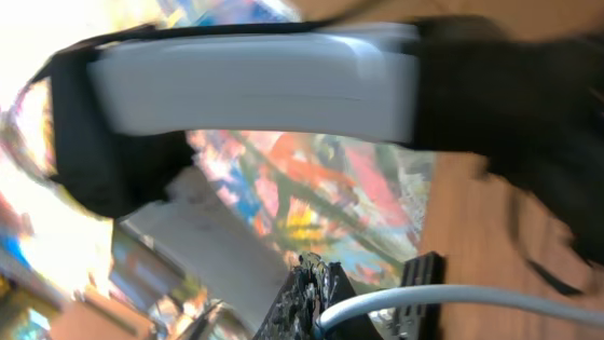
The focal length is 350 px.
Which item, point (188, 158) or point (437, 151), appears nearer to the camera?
point (437, 151)

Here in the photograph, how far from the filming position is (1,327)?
4.016m

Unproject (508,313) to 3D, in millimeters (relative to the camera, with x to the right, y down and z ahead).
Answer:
(216, 150, 360)

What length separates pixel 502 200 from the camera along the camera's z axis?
0.476m

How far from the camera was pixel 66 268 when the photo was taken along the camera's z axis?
2.930m

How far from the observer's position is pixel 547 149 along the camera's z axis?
171 millimetres

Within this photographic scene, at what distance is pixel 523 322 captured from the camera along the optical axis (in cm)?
34.1

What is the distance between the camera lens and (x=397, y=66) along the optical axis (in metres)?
0.153

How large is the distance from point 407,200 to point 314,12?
0.553m

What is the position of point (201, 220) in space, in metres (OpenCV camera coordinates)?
(-0.081, 0.041, 0.284)

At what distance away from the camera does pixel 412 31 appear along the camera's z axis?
0.173m

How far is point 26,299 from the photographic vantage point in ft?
13.642

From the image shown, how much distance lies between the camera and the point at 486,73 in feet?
0.493

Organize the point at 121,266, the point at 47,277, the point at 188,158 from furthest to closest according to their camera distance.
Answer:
the point at 47,277, the point at 121,266, the point at 188,158

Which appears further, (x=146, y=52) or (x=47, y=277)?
(x=47, y=277)

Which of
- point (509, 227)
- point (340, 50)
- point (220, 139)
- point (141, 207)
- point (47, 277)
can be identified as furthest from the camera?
point (47, 277)

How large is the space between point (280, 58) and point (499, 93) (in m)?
0.101

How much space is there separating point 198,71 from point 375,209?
933 millimetres

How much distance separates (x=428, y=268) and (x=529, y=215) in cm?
14.5

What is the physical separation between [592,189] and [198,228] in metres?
0.256

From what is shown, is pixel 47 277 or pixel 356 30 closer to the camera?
pixel 356 30

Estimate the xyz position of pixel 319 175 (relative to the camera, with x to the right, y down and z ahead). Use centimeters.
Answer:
(5.4, 1.6, 105.1)

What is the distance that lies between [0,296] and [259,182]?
15.081ft
